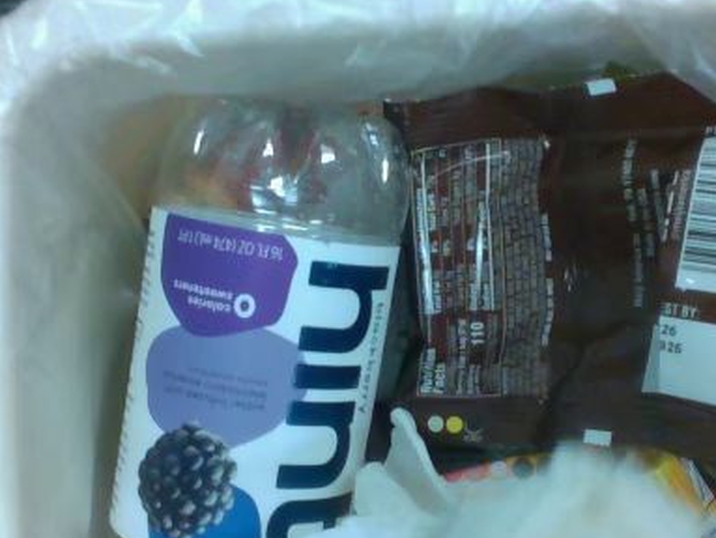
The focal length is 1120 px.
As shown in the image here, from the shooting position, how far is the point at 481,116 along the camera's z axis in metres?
0.321

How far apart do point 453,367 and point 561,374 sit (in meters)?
0.032

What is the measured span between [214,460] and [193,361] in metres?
0.028

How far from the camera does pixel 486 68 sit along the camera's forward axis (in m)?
0.299

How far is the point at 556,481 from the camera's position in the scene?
0.300 m

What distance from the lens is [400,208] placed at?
32.7cm

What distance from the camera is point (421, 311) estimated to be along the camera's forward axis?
13.02 inches

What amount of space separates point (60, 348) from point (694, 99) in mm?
185

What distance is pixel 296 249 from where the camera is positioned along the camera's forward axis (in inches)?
12.09

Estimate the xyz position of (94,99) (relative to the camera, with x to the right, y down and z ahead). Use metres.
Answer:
(-0.070, -0.045, 0.301)

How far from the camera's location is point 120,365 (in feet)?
1.159

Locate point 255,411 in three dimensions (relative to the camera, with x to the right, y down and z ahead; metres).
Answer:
(-0.028, 0.040, 0.308)

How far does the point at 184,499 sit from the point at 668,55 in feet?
0.573

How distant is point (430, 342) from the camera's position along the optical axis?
1.081 feet

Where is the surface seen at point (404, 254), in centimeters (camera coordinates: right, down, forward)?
(1.4, -0.4, 33.4)

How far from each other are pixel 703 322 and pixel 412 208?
0.089m

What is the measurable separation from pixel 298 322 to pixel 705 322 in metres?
0.108

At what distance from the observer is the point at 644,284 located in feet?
0.982
